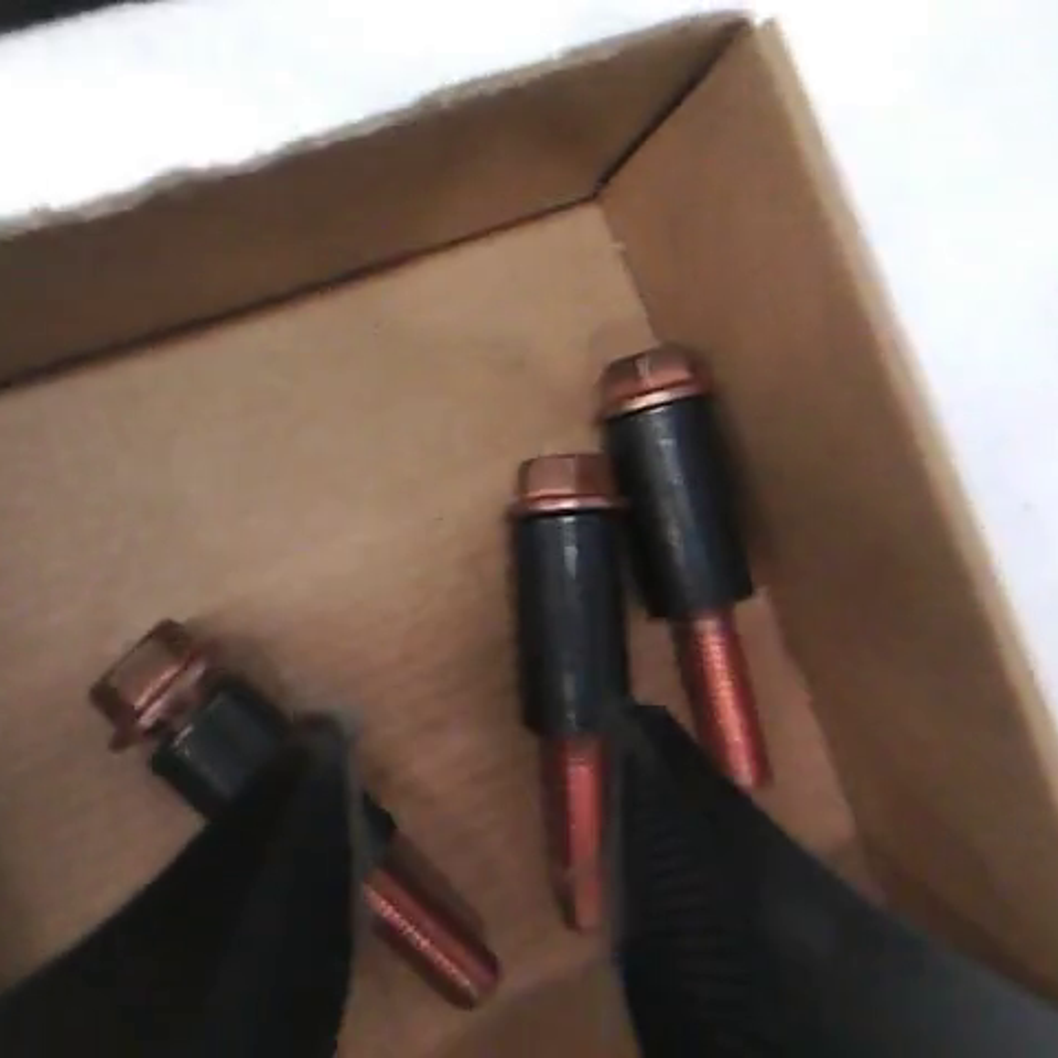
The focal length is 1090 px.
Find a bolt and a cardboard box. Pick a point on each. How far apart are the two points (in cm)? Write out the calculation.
Bolt: pixel (657, 408), depth ≈ 18.0 cm
Cardboard box: pixel (241, 402), depth ≈ 18.4 cm
Difference across the image ≈ 7.0 cm
Depth difference = 18.4 - 18.0 = 0.4 cm
Straight-line distance = √(difference across the image² + depth difference²) = √(7.0² + 0.4²) = 7.0 cm
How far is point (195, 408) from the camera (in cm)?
18.2
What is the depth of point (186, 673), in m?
0.166
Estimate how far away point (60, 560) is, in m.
0.173
